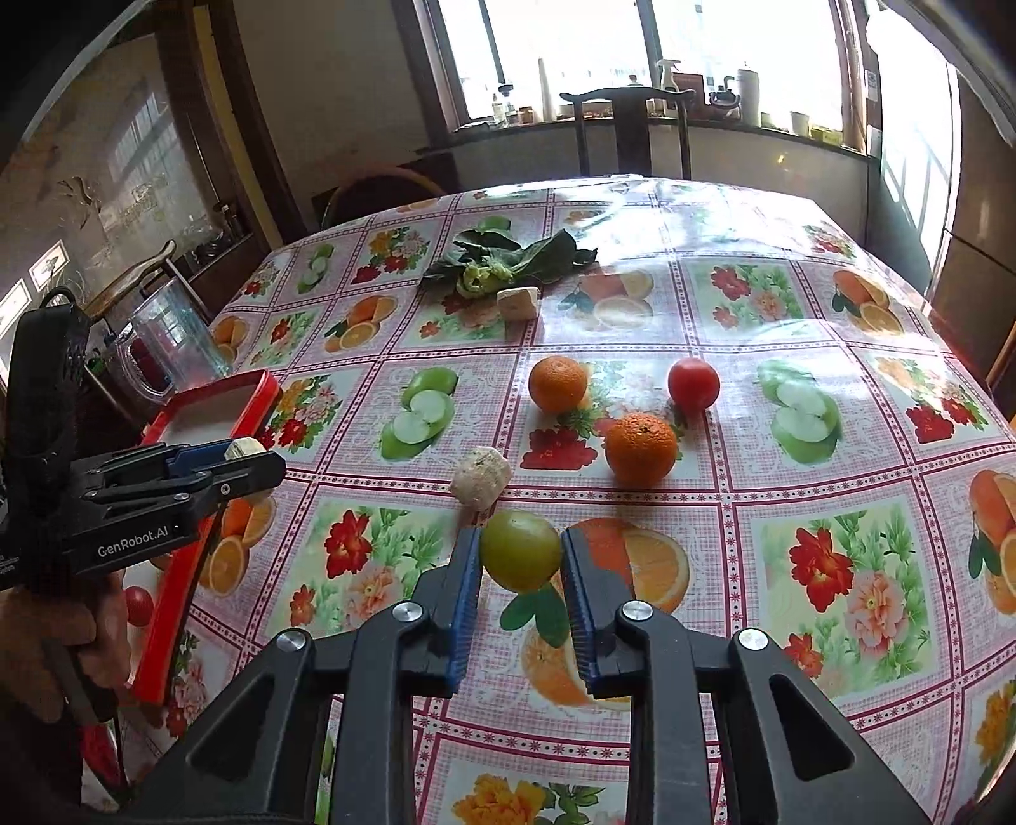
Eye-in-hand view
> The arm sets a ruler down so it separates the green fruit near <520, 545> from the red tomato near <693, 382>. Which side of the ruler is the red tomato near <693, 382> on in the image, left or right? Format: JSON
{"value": "right"}
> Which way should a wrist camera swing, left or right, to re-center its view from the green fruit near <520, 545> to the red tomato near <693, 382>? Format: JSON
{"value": "right"}
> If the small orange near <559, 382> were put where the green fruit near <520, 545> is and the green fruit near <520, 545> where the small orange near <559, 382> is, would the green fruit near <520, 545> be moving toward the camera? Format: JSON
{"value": "no"}
